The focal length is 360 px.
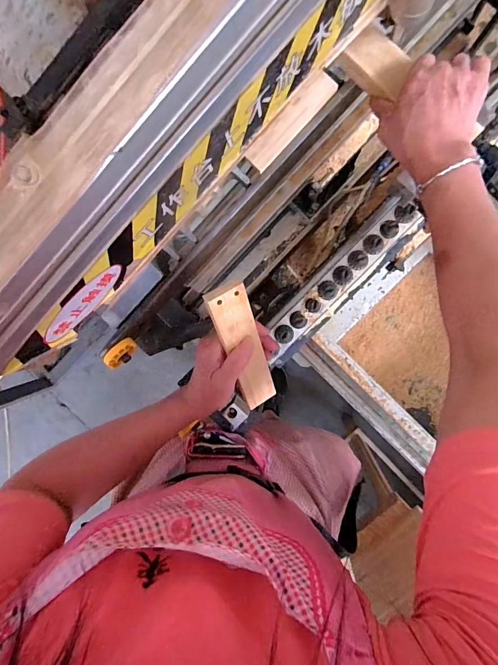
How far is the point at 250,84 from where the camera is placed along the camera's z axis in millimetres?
284

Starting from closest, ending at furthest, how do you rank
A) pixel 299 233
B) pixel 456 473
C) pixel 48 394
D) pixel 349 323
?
pixel 456 473
pixel 299 233
pixel 349 323
pixel 48 394

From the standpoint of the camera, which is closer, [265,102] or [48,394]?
[265,102]

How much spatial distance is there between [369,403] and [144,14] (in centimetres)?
105.3

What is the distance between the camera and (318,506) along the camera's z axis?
21.54 inches

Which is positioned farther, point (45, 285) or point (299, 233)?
point (299, 233)

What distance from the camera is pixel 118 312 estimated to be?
1.560ft

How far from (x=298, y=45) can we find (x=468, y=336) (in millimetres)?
279

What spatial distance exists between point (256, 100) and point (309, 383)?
115.8cm

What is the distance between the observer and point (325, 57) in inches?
13.54

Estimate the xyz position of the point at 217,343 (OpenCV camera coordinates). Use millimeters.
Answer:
(-36, 12, 412)

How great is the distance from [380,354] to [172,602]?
123.4 centimetres

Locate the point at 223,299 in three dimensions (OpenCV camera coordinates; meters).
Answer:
(-0.025, -0.033, 0.363)

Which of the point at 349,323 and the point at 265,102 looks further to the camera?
the point at 349,323

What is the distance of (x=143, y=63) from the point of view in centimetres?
20.6

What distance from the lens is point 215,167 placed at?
346mm

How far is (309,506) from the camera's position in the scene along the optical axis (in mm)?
522

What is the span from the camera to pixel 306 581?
0.816 feet

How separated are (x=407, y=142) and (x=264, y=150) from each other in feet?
0.516

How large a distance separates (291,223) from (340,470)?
0.554m

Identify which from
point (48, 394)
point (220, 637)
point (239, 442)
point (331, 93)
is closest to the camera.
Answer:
point (220, 637)

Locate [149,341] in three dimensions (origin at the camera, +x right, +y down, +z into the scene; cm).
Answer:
(-15.5, 1.4, 56.4)

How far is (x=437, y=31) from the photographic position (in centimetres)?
53.7
